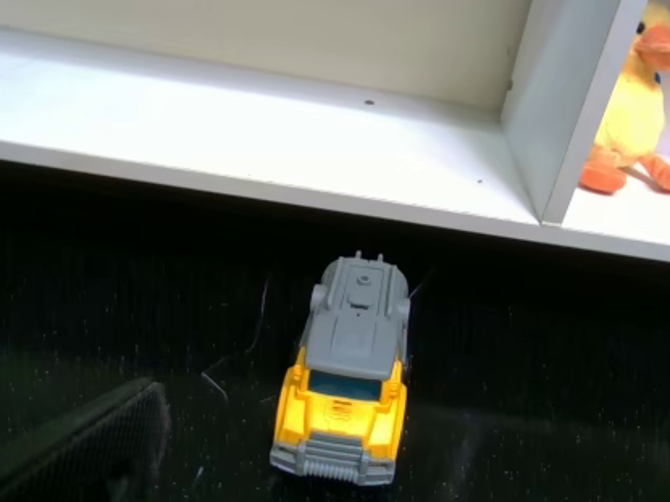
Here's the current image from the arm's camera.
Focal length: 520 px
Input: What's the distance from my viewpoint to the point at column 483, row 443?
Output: The camera is 0.276 metres from the point at column 483, row 443.
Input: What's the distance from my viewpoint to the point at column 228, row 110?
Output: The camera is 0.376 metres from the point at column 228, row 110.
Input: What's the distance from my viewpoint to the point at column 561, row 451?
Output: The camera is 0.274 metres from the point at column 561, row 451.
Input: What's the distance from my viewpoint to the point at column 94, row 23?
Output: The camera is 0.458 metres from the point at column 94, row 23.
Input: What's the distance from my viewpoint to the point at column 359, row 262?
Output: The camera is 0.280 metres from the point at column 359, row 262.
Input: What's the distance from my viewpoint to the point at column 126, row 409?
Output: The camera is 0.091 metres from the point at column 126, row 409.
